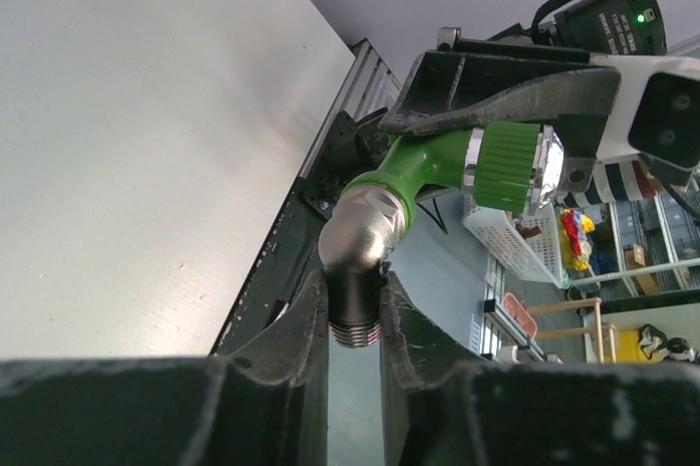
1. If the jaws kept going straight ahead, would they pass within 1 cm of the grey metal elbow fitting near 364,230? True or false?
False.
